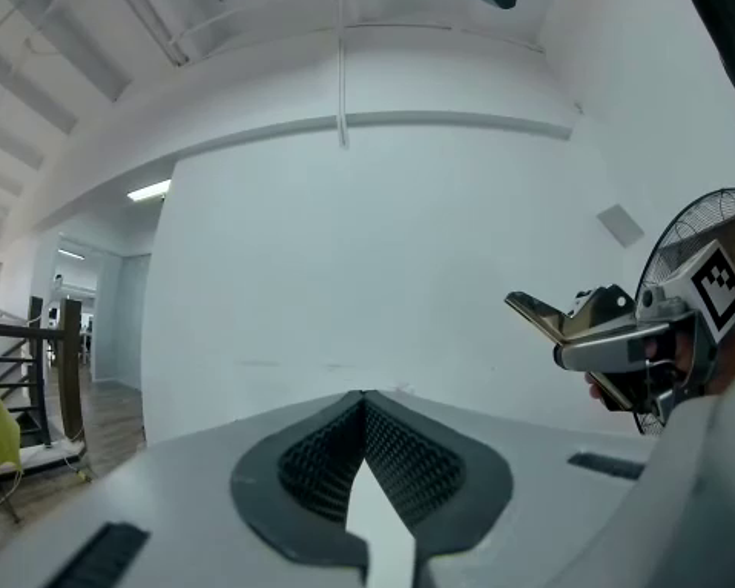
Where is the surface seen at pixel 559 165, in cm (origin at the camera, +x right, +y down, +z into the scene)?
(99.1, -63.9, 89.2)

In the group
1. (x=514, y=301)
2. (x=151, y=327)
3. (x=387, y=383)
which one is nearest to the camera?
(x=514, y=301)

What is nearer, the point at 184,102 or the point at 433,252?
the point at 433,252

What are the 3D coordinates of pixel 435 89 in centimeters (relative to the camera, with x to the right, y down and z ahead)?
(36.1, -104.0, 91.7)

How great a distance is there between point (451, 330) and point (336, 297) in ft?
1.440

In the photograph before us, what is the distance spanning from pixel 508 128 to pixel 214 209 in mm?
1544

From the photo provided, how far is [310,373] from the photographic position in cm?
81.5

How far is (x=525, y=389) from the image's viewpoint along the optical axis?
0.767m

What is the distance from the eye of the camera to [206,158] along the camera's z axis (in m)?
0.996

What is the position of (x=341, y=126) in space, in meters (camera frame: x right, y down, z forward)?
(-0.117, -0.785, 0.927)

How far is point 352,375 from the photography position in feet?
2.649

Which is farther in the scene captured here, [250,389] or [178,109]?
[178,109]

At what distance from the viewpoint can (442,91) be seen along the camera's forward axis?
914 millimetres

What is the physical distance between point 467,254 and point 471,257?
22mm

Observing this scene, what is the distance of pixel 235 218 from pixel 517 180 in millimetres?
1306

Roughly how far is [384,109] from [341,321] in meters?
0.990

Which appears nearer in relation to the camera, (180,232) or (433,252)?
(433,252)

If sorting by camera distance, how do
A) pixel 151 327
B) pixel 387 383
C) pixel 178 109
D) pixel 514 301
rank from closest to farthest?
pixel 514 301 < pixel 387 383 < pixel 151 327 < pixel 178 109

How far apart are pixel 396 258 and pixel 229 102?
1400 mm

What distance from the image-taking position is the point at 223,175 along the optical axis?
968 millimetres

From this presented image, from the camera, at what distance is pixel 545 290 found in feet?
2.677

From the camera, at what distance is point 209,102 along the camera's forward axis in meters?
1.021

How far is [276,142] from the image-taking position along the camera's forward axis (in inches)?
38.47
